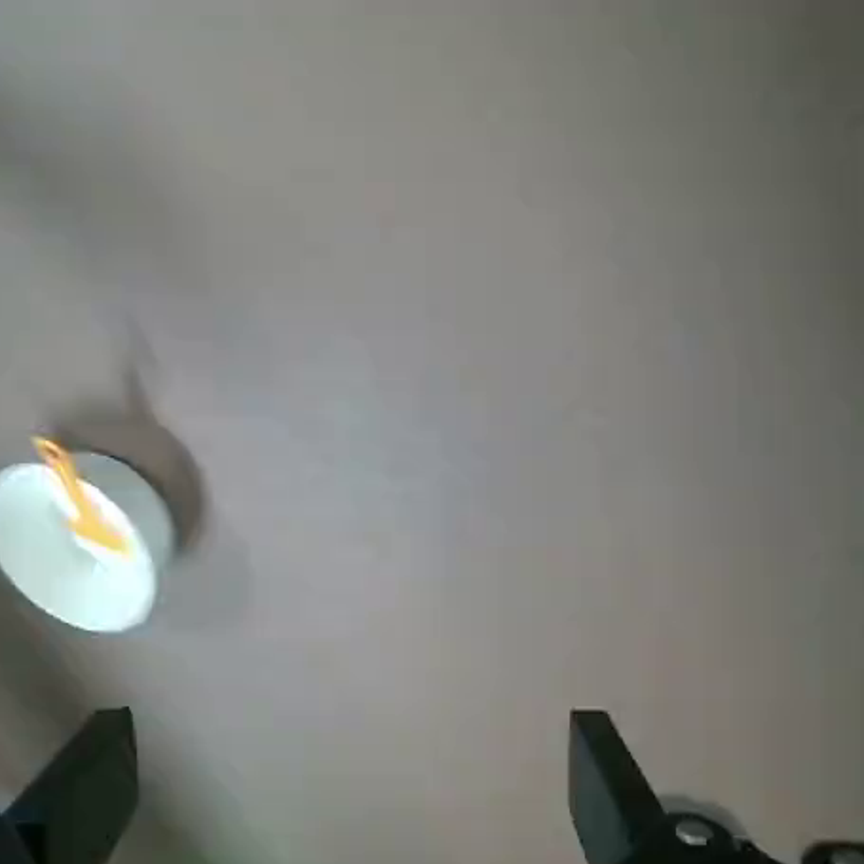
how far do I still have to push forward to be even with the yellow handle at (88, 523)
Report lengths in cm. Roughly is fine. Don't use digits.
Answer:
thirty centimetres
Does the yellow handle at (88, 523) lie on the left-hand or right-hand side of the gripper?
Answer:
left
